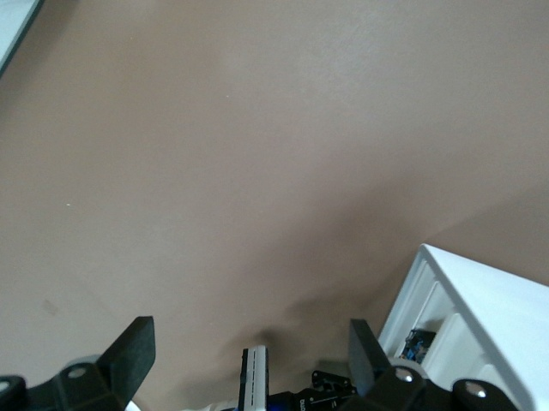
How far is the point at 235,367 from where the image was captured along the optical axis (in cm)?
56.7

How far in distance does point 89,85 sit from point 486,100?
53.6cm

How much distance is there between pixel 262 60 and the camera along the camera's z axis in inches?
16.93

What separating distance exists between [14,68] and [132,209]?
27.3 centimetres

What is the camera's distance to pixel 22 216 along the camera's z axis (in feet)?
1.86

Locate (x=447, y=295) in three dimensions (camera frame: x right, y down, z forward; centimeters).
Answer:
(17.7, 9.2, 34.2)

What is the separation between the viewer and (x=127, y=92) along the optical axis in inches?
18.69

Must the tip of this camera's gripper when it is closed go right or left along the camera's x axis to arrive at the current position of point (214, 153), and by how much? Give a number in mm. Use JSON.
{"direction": "left", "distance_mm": 79}

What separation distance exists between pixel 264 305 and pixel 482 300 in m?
0.31

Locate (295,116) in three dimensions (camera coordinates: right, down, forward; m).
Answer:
(0.025, -0.121, 0.441)

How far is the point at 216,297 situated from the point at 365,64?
0.41 metres

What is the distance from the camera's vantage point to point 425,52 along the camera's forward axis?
0.39 metres

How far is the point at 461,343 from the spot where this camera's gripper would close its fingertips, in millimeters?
230

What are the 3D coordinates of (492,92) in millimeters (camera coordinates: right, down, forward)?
(258, -136, 392)

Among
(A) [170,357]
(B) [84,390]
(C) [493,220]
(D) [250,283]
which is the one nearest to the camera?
(B) [84,390]

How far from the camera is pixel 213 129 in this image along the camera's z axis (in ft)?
1.53

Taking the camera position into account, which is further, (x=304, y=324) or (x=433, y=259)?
(x=304, y=324)

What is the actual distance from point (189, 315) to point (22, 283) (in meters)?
0.33

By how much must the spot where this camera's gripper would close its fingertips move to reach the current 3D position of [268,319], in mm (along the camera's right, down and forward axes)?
(-3, 121, 366)

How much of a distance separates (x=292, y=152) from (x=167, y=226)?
0.23 metres

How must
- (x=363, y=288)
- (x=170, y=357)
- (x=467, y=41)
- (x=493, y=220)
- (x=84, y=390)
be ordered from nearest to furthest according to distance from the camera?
(x=84, y=390) < (x=467, y=41) < (x=493, y=220) < (x=363, y=288) < (x=170, y=357)

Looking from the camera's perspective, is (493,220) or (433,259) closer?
(433,259)

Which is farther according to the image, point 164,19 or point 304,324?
point 304,324

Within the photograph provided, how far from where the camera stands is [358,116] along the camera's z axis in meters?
0.43

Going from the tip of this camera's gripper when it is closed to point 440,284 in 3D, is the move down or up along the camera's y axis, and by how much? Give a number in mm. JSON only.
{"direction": "down", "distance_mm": 26}

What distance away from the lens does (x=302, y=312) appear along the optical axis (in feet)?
1.69

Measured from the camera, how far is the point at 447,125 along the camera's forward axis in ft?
1.35
